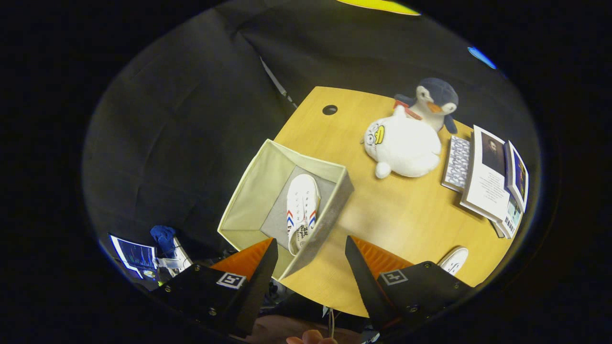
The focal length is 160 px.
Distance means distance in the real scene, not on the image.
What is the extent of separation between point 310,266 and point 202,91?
3.030ft

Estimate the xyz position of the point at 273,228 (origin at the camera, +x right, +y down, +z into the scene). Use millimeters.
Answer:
(-114, 175, 443)

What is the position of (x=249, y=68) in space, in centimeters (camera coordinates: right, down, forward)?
(-33.9, -69.0, 59.7)

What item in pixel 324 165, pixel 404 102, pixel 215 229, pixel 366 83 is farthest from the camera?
pixel 215 229

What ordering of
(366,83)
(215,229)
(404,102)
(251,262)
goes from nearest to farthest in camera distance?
1. (251,262)
2. (404,102)
3. (366,83)
4. (215,229)

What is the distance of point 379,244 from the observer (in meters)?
0.331

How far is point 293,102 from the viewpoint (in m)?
0.957

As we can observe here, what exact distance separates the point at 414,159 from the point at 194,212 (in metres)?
1.124

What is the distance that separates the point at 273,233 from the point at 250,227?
7.5cm

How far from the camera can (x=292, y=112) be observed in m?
1.059

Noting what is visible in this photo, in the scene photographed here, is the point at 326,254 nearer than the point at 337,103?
Yes

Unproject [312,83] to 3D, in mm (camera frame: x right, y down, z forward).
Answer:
(7, -556, 669)

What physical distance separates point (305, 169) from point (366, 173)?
0.565ft

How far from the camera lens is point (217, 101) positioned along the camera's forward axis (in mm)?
598

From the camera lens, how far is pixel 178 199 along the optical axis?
0.651 m

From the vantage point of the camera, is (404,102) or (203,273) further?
(404,102)

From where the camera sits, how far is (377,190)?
1.255ft

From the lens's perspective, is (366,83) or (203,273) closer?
(203,273)

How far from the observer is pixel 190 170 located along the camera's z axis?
0.661 meters

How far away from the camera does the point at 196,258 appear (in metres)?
0.858

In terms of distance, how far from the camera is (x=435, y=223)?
0.290 m

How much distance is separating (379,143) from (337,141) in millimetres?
168

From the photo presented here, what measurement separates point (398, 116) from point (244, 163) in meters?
0.919
